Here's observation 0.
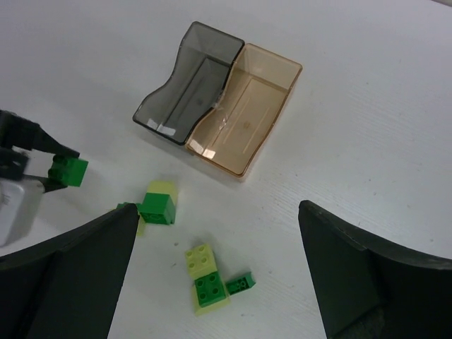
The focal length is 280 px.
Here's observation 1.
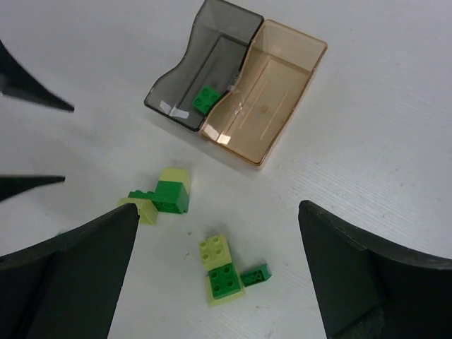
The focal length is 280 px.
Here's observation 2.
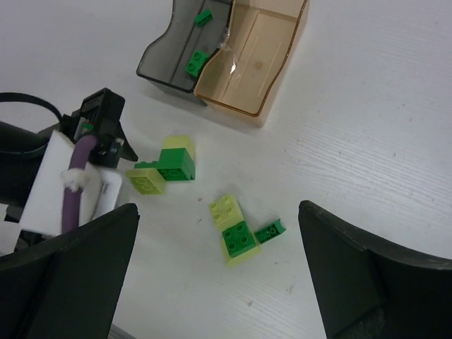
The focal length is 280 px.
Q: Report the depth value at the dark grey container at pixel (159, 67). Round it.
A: 36 cm
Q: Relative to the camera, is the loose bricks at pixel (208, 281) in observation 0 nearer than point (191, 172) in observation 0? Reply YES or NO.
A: YES
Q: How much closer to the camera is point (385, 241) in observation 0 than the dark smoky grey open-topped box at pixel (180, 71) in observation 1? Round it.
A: 27 cm
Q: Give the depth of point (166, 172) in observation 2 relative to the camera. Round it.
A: 34 cm
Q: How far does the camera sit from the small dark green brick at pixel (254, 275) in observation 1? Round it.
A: 33 cm
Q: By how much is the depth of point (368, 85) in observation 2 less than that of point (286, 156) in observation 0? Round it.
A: 5 cm
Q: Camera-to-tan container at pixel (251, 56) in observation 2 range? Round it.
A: 37 cm
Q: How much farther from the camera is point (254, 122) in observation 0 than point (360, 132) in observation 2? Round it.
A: 7 cm
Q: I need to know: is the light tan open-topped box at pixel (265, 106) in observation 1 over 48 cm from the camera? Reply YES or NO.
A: NO
